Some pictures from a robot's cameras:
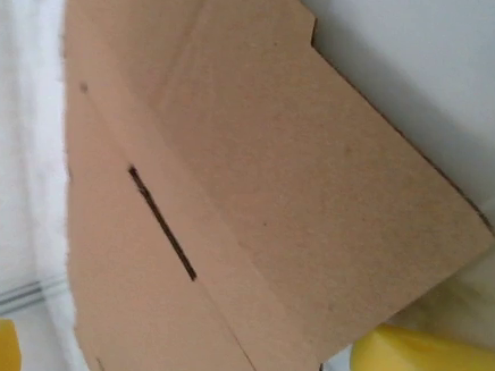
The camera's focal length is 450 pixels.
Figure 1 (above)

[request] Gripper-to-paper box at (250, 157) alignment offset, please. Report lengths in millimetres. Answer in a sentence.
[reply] For a straight-on approach to the paper box at (250, 157), shift the end effector 18 mm right and 23 mm up.
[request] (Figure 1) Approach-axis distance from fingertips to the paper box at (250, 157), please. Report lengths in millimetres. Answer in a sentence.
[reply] Counting only the direction the gripper points, the paper box at (250, 157) is ahead of the jaw tips by 47 mm.
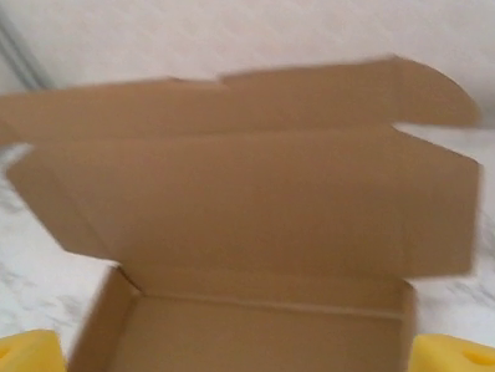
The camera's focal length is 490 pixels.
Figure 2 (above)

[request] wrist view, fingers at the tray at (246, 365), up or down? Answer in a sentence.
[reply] To point right at the tray at (246, 365), the image-frame shift for the gripper is down.
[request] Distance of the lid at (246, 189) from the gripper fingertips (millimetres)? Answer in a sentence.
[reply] From the end effector fingertips to the lid at (246, 189) it is 252 mm.
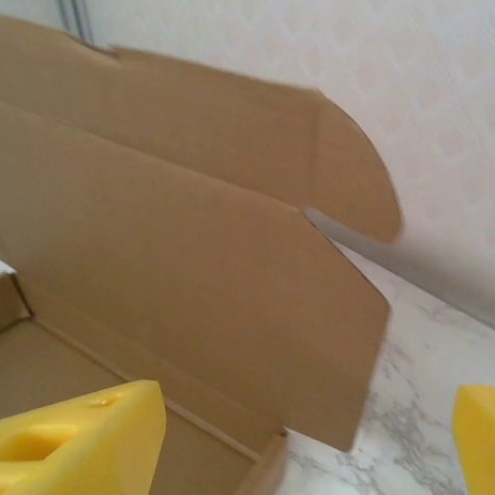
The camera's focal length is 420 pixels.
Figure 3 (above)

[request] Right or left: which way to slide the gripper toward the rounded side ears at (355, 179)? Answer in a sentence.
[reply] The lateral correction needed for the rounded side ears at (355, 179) is to the right.
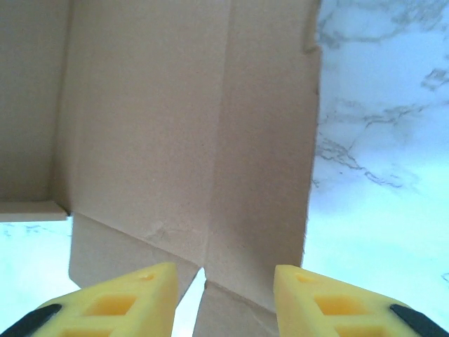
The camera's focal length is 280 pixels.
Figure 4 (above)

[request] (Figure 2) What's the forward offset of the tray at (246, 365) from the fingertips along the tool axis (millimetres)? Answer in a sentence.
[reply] Along where the gripper points, the separation between its tips and the tray at (246, 365) is 245 mm.
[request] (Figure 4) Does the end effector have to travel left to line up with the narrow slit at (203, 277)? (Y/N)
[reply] Y
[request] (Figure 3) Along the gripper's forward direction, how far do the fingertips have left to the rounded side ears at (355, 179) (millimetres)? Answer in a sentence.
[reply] The fingertips would draw level with the rounded side ears at (355, 179) after a forward move of 71 mm.
